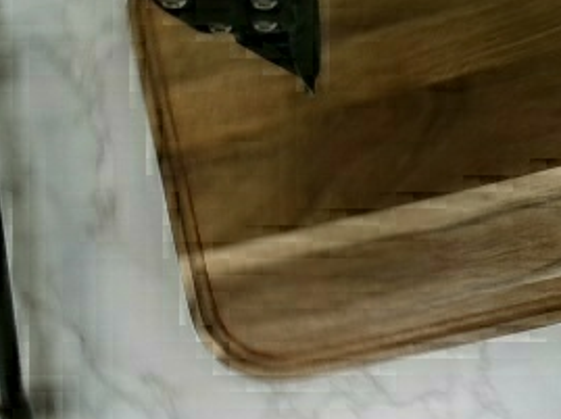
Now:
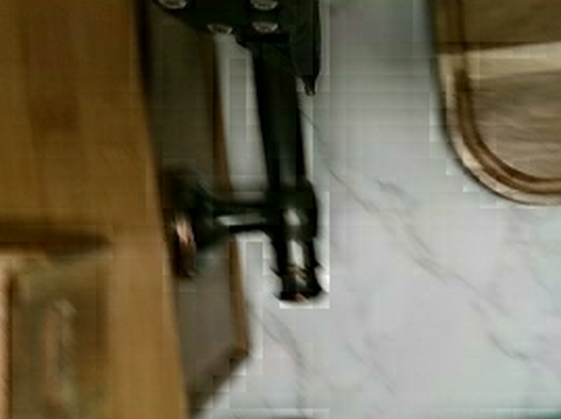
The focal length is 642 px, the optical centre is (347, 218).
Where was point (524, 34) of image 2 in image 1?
[250, 227]
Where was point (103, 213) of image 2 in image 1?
out of view
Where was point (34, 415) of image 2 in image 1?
out of view
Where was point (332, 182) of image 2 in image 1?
[98, 381]
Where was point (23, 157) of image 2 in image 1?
out of view
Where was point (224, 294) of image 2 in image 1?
out of view
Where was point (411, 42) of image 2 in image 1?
[161, 243]
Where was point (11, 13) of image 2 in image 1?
out of view
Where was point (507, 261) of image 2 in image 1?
out of view
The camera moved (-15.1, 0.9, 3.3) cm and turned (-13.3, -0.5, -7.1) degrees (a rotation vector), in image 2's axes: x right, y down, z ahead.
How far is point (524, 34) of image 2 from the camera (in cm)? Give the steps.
In image 1: (250, 227)
Lens distortion: small
Corrected for the turn = (250, 227) rotated by (13.3, 0.5, 7.1) degrees = (262, 64)
Disparity in x = 262 - 524 = -262 px
Pixels from centre = 262 - 347 = -85 px
Depth = (focal length * move right - pixels from centre * move ahead) / disparity = (642 * (-15.1) - (-85) * 3.3) / (-262) = (-9694.2 - (-280.5)) / (-262) = -9413.7 / (-262) = 35.9 cm
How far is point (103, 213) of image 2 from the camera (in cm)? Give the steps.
In image 1: out of view, so can't triangulate
Depth ≈ 26.5 cm
